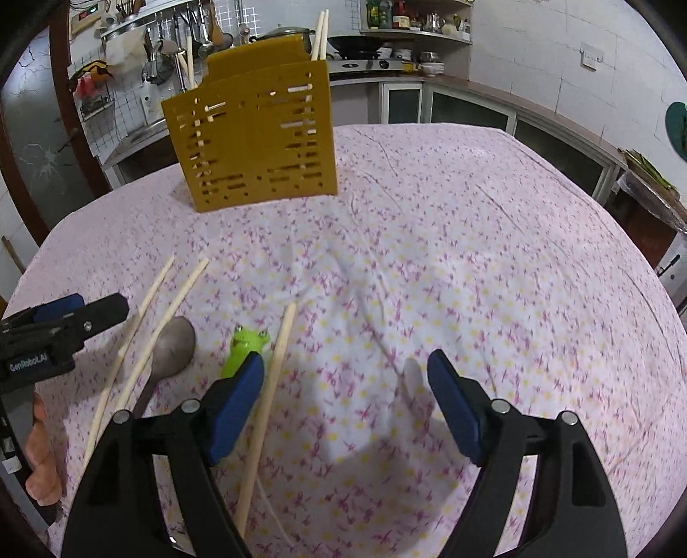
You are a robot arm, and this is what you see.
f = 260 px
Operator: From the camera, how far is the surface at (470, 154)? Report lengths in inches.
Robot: 12.0 in.
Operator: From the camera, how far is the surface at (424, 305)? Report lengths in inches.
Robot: 6.2 in.
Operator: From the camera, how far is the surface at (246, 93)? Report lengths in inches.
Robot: 6.5 in.
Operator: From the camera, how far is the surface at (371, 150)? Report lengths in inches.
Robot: 12.2 in.
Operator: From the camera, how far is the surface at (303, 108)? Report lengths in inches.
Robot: 7.1 in.
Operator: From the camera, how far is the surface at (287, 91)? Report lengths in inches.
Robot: 6.6 in.
